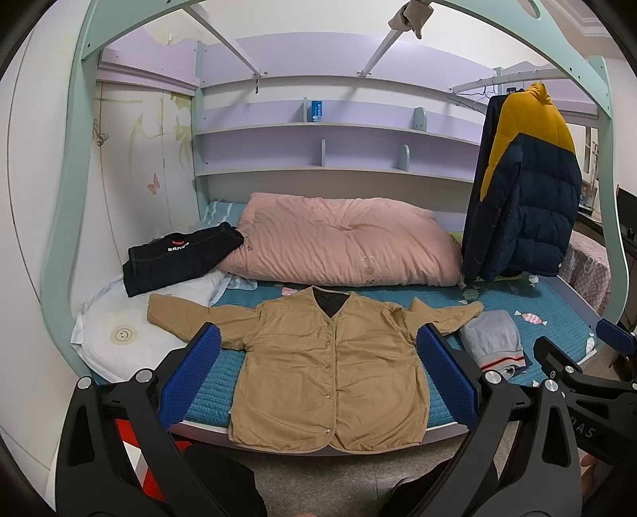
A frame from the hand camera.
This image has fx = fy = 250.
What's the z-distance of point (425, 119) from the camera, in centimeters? 111.4 centimeters
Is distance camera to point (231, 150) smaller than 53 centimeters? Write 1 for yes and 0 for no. 0
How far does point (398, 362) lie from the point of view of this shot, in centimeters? 60.1 centimeters
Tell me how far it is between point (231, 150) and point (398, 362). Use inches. 54.1 inches
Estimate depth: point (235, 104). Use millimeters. 1194 millimeters
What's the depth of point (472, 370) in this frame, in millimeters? 74 millimeters
